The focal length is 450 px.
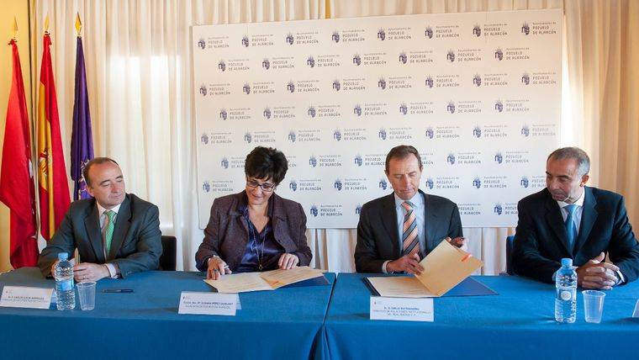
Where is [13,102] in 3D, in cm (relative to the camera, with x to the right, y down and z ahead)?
(-280, -71, 409)

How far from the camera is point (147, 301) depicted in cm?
191

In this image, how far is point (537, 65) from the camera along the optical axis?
13.0 ft

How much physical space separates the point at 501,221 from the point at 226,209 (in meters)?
2.65

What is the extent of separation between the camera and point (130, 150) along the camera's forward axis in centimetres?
445

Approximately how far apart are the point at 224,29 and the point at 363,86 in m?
1.43

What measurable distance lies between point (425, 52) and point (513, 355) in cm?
309

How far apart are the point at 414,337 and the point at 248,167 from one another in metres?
1.41

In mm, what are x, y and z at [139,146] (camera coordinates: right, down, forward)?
(-1806, -333, 4469)

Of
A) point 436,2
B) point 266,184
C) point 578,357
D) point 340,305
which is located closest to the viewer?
point 578,357

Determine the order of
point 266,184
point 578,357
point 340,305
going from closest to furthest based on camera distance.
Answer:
point 578,357 → point 340,305 → point 266,184

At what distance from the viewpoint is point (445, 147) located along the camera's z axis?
4082 millimetres

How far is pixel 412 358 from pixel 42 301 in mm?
1509

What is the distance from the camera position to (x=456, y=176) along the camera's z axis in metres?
4.09

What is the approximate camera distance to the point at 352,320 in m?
1.65

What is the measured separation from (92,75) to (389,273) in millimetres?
3670

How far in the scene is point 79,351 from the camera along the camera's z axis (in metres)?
1.69

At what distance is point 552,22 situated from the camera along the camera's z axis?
12.9 ft

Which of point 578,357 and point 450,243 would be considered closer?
point 578,357

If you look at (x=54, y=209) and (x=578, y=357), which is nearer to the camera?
(x=578, y=357)

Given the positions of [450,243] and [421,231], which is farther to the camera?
[421,231]

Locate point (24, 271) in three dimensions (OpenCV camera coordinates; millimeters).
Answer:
(-1647, 510, 2494)

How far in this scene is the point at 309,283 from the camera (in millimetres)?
2131
